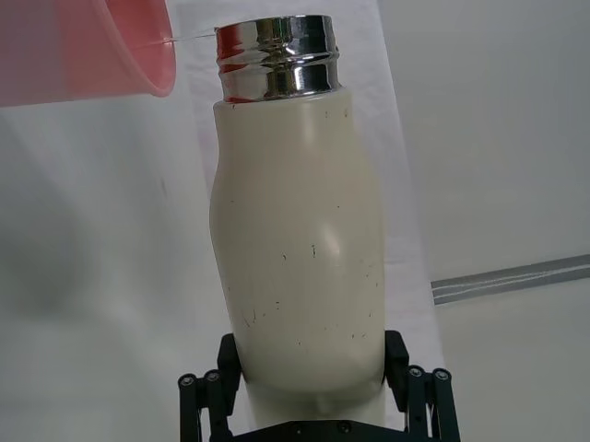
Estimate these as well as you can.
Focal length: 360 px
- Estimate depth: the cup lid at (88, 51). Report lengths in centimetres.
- 10.1cm.
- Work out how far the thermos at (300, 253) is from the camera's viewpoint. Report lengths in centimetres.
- About 11.8cm.
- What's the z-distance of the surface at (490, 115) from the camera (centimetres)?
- Maybe 74.4cm.
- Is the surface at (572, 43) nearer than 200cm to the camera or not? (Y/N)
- Y
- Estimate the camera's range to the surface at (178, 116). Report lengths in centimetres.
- Depth: 44.9cm.
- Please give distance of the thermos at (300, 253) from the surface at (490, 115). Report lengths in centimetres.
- The distance is about 78.0cm.
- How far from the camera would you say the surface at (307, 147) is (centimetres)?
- I'd estimate 11.2cm.
